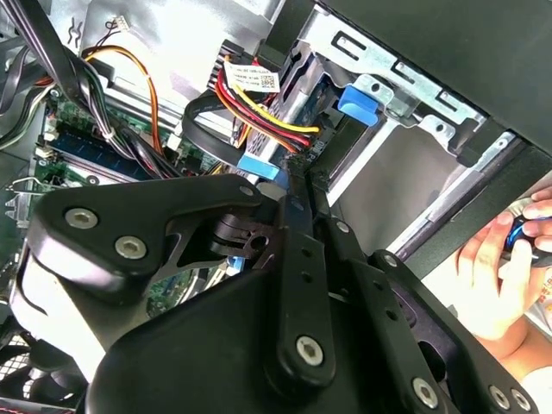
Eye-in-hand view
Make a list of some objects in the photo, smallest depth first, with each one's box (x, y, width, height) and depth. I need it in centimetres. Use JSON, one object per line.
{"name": "metal drive bracket", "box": [299, 5, 187, 125], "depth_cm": 11.4}
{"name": "orange wire", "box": [85, 46, 77, 108], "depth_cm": 26.3}
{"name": "blue ram module", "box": [48, 126, 103, 55], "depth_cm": 28.2}
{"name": "green circuit board", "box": [52, 97, 119, 45], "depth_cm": 28.2}
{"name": "black cable bundle", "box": [0, 87, 45, 63], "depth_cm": 28.7}
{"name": "black computer fan", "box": [0, 317, 87, 92], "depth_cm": 31.3}
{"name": "green circuit board", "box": [34, 160, 54, 25], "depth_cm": 31.4}

